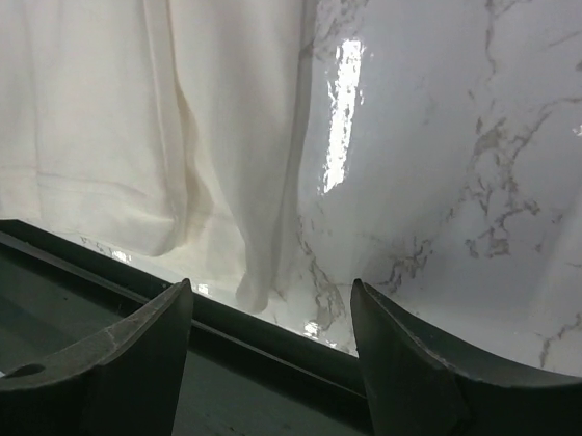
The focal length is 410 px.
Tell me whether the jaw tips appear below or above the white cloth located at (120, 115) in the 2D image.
below
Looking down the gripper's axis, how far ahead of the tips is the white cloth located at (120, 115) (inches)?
2.8in
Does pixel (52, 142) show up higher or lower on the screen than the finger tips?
higher
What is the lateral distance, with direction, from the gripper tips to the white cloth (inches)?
left: 2.6in
